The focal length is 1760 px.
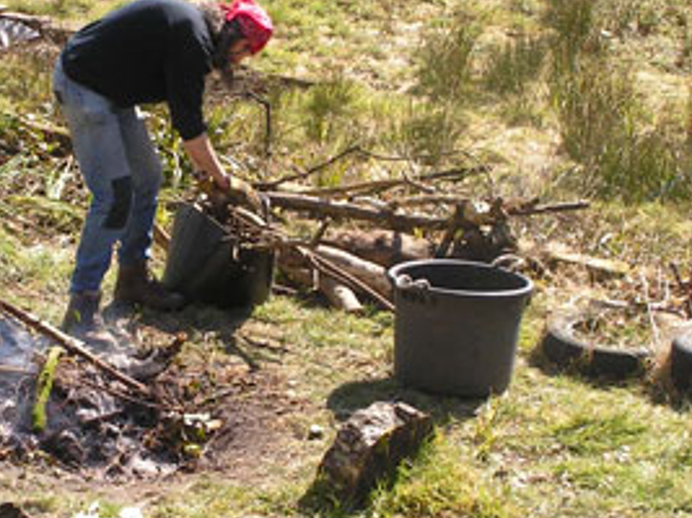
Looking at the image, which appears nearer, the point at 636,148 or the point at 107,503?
the point at 107,503

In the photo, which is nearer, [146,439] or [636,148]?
[146,439]

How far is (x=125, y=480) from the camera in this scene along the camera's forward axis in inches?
283

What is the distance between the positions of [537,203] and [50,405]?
3.52m

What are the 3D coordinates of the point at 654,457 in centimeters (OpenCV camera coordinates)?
(133, 85, 762)

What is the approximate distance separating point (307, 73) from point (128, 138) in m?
5.35

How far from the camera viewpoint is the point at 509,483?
24.2 feet

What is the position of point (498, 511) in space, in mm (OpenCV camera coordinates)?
(610, 1010, 7038)

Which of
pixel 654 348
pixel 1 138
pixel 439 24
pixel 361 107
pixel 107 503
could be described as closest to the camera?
pixel 107 503

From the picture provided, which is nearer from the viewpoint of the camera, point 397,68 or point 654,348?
point 654,348

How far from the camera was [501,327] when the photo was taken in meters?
8.09

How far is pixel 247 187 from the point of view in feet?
29.9

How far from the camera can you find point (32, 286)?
891cm

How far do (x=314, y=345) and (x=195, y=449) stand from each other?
147 centimetres

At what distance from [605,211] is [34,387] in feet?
15.0

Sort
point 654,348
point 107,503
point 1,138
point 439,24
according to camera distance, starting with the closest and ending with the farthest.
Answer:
point 107,503 < point 654,348 < point 1,138 < point 439,24

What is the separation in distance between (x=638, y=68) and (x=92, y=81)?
7.57 m

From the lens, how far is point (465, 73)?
13598 mm

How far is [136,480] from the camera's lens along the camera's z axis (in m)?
7.20

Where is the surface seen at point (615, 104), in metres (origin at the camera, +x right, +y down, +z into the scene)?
(1.94, -1.11, 12.82)

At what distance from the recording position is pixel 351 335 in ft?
29.4

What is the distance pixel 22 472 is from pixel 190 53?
1983 millimetres

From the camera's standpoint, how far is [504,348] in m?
8.16
